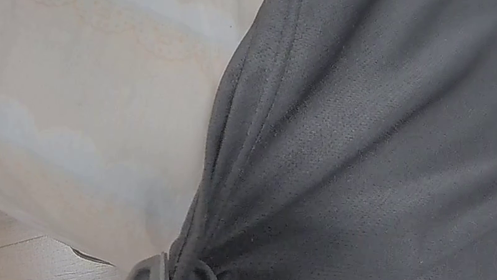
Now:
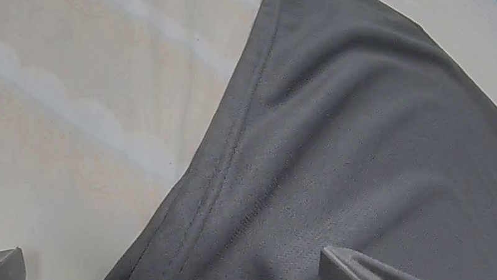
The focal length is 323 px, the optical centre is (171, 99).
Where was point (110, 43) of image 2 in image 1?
out of view
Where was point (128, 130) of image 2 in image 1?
[184, 1]
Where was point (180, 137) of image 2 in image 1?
[237, 5]
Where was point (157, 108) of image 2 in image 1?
out of view
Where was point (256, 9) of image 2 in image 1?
out of view
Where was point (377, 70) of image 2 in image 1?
out of view
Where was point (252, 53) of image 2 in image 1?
out of view
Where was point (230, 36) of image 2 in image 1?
out of view
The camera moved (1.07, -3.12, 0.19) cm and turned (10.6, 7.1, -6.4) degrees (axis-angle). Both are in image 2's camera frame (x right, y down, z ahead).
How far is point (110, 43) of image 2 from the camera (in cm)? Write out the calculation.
Same point in image 1: out of view, so can't triangulate
Depth by eye ≈ 16.7 cm
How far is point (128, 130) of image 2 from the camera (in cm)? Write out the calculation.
Same point in image 1: (184, 1)
Lens distortion: small
With the camera's turn undone = (184, 1) rotated by (-10.6, -7.1, 6.4) degrees = (151, 63)
Parallax in y = 63 − 130 = -67 px
Pixels from centre = 63 − 99 = -36 px
Depth = (focal length × move down − pixels from centre × move ahead) ÷ parallax = (323 × (-3.12) − (-36) × 0.19) ÷ (-67) = (-1007.76 − (-6.84)) ÷ (-67) = -1000.92 ÷ (-67) = 14.9 cm
